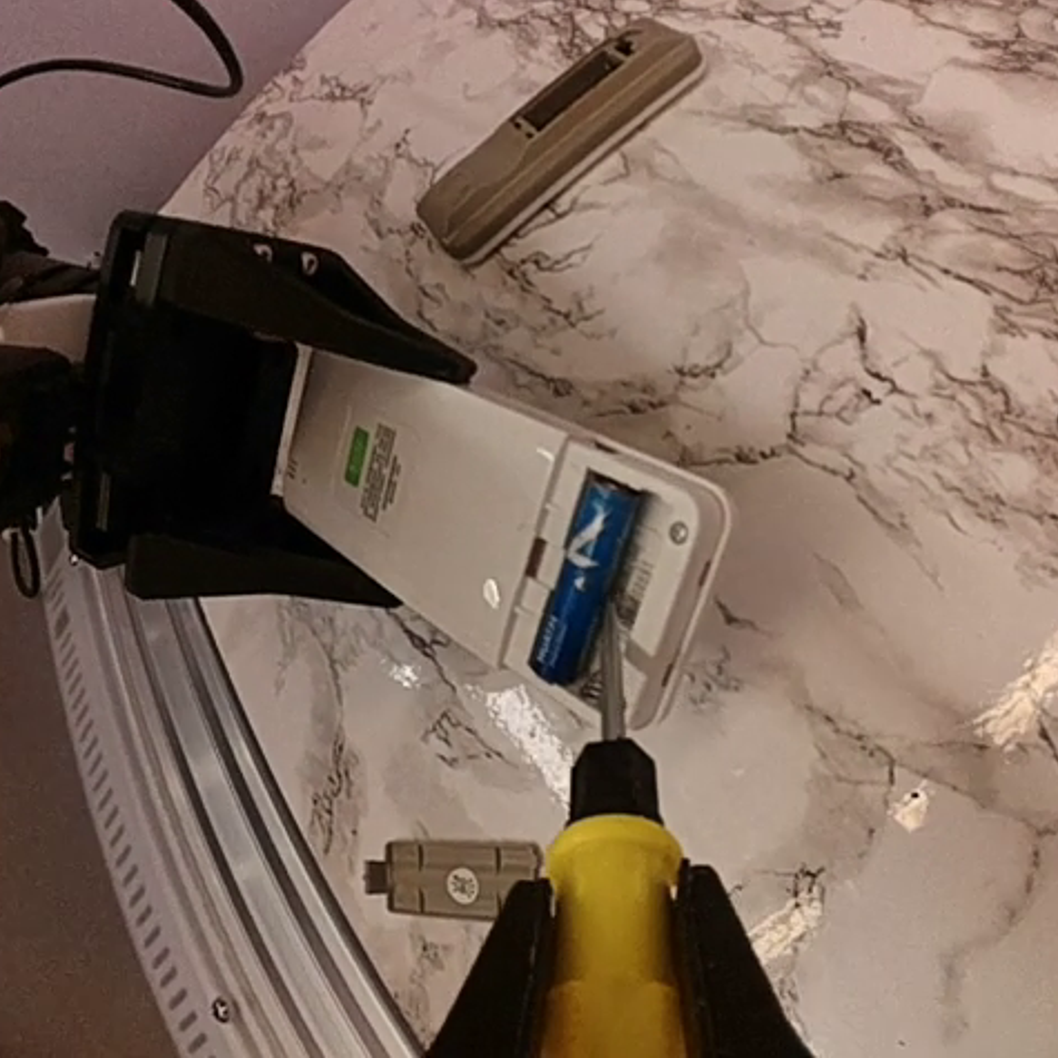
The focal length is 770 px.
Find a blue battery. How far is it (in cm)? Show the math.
Position in the image: (604, 513)
Opposite edges: (551, 683), (615, 484)
Size in pixels = √((615 - 551)² + (683 - 484)²) = 209 px
Physical size ≈ 4.2 cm
Distance from the camera = focal length × physical size / size in pixels = 770 × 4.2 / 209 = 15.5 cm
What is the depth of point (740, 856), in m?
0.179
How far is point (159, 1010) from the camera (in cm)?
25.2
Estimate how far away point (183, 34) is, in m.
0.483
